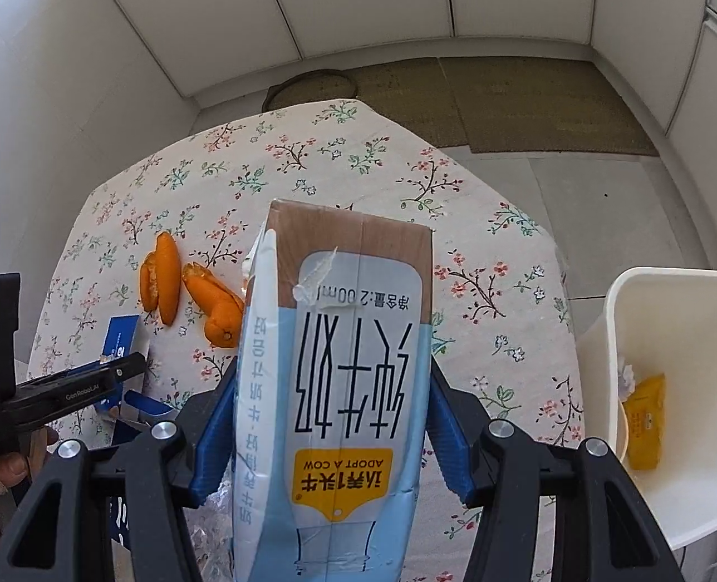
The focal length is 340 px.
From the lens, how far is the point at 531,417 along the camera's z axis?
0.610 ft

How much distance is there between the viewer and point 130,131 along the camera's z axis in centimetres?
64.3

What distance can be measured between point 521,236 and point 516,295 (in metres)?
0.05

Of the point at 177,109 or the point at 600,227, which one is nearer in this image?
the point at 600,227

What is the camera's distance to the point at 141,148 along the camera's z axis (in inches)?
27.03

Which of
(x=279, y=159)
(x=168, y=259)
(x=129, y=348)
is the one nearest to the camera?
(x=129, y=348)

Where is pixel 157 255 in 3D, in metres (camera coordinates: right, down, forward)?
(-0.184, -0.032, 0.276)

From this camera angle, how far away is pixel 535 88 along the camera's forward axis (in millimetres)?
647

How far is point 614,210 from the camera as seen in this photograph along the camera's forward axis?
1.617ft

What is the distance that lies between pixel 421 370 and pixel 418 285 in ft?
0.08

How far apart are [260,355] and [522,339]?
18.5 centimetres

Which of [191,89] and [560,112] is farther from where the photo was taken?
[191,89]

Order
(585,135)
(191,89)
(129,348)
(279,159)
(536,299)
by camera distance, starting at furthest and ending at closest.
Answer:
(191,89) → (585,135) → (279,159) → (129,348) → (536,299)

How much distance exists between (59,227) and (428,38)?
0.95m

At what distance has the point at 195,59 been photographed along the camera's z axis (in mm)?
706

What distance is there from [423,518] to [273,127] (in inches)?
15.15

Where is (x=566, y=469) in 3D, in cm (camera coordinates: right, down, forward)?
(5.3, 4.5, 6.6)

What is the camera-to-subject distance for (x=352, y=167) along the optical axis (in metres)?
0.30

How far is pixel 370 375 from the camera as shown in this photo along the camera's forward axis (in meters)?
0.09

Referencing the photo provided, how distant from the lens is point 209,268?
283mm

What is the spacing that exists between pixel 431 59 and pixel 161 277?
87.1cm

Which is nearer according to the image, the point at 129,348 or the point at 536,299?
the point at 536,299

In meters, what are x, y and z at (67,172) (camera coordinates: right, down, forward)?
(-0.585, -0.238, 0.477)
